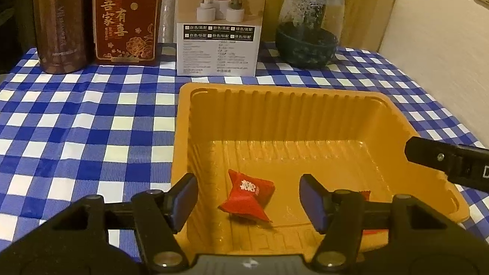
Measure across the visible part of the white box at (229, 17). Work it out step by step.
Physical size ≈ 13.2 cm
Endpoints: (175, 14), (262, 19)
Size in pixels = sqrt((262 - 175)^2 + (19 - 14)^2) = 87 px
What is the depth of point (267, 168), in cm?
30.8
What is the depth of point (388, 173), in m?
0.310
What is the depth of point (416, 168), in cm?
26.9
